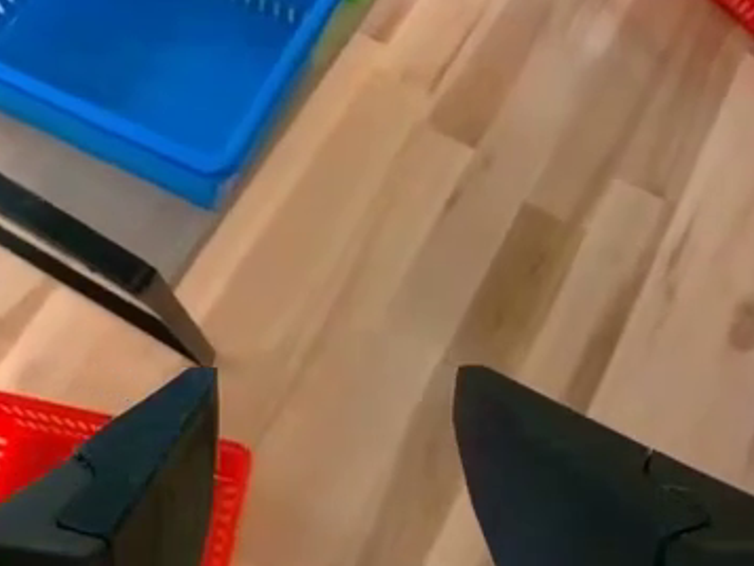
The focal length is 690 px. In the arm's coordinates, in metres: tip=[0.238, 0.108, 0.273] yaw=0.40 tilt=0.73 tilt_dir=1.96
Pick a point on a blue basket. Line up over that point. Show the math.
Blue basket: at (119, 13)
Where the gripper would land: (302, 510)
Error right in the picture: about -0.082 m
Error up in the picture: about 0.197 m
Picture right, in the arm's axes = (cos(yaw), sin(yaw)) = (cos(0.40), sin(0.40)) = (0.921, 0.389)
Picture up, in the arm's axes = (-sin(yaw), cos(yaw)) = (-0.389, 0.921)
Move = error right * picture right + error up * picture up = -0.082 * (0.921, 0.389) + 0.197 * (-0.389, 0.921) = (-0.152, 0.150) m
Target = tip + move = (0.238, 0.108) + (-0.152, 0.150) = (0.086, 0.258) m
Length of the move = sqrt((-0.152)^2 + 0.150^2) = 0.214 m
Lined up already (within 0.02 m)? 0.214 >= 0.02, so no
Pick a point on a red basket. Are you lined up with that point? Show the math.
Red basket: at (11, 436)
Where the gripper would land: (302, 510)
Error right in the picture: about -0.163 m
Error up in the picture: about 0.040 m
Picture right, in the arm's axes = (cos(yaw), sin(yaw)) = (cos(0.40), sin(0.40)) = (0.921, 0.389)
Picture up, in the arm's axes = (-sin(yaw), cos(yaw)) = (-0.389, 0.921)
Move = error right * picture right + error up * picture up = -0.163 * (0.921, 0.389) + 0.040 * (-0.389, 0.921) = (-0.166, -0.027) m
Target = tip + move = (0.238, 0.108) + (-0.166, -0.027) = (0.072, 0.081) m
Length of the move = sqrt((-0.166)^2 + (-0.027)^2) = 0.168 m
Lined up (within 0.02 m)? 0.168 >= 0.02, so no
